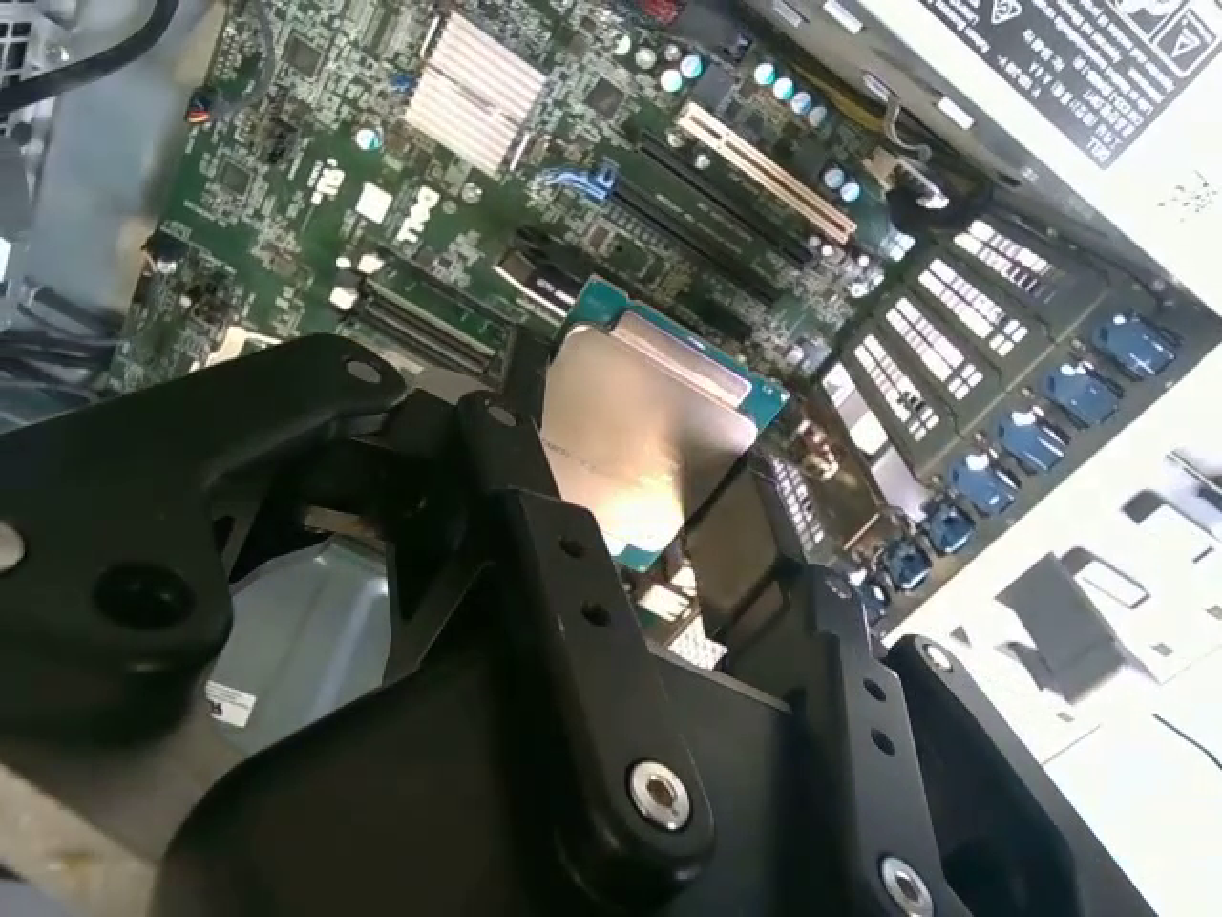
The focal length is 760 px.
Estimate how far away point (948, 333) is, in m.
0.290
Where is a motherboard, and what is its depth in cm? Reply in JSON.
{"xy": [434, 167], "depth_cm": 31.4}
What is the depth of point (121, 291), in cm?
35.6
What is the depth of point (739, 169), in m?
0.312
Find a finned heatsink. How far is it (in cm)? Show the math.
Location: (478, 90)
Opposite edges: (447, 146), (500, 44)
Span in pixels = √((500 − 447)² + (146 − 44)²) = 115 px
Physical span ≈ 4.3 cm
Depth = focal length × physical span ÷ span in pixels = 760 × 4.3 ÷ 115 = 28.4 cm
